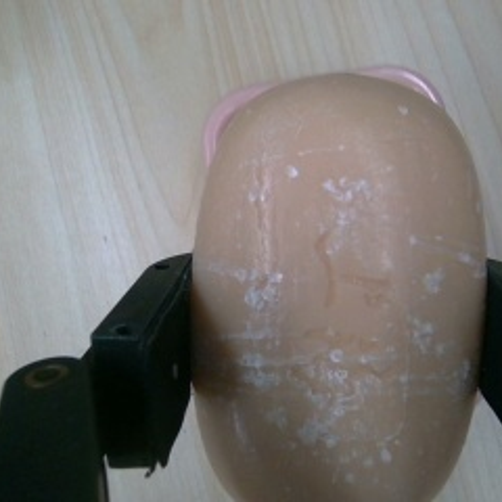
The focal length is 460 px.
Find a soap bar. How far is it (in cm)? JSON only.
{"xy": [339, 258], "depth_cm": 6.9}
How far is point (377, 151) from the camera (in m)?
0.071
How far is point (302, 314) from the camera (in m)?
0.070
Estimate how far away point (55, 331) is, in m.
0.185
